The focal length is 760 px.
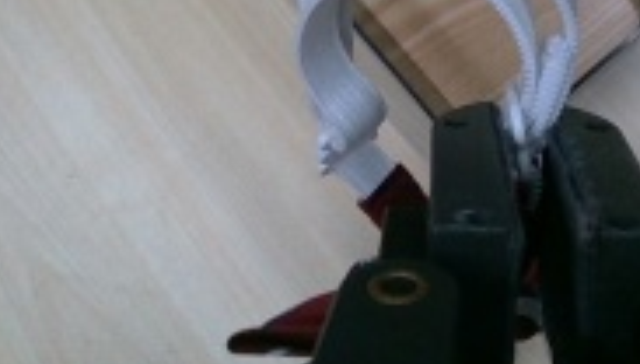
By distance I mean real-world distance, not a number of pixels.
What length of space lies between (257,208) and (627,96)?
15.4cm

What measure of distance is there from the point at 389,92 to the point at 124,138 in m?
0.11

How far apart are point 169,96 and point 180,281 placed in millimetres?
75

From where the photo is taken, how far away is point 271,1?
1.045 ft

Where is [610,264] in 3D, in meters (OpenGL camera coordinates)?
(0.028, -0.008, -0.072)

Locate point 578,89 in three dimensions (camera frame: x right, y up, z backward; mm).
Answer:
(103, 37, -290)

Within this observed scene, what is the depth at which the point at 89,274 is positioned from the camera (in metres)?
0.33

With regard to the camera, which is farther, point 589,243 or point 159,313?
point 159,313

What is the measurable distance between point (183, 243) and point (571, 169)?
0.25m

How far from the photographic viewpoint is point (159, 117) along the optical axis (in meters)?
0.33

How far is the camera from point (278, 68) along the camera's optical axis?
31.6 centimetres

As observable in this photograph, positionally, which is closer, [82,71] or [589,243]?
[589,243]

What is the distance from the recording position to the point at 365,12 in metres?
0.30

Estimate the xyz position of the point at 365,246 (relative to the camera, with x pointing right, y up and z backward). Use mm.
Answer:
(19, -25, -302)

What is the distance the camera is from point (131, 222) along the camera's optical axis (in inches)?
12.72

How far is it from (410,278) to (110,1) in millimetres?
291

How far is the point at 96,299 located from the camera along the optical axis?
323 millimetres

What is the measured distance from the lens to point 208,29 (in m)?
0.32

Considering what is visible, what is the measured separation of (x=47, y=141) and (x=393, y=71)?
147 millimetres

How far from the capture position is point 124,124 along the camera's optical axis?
0.33 metres
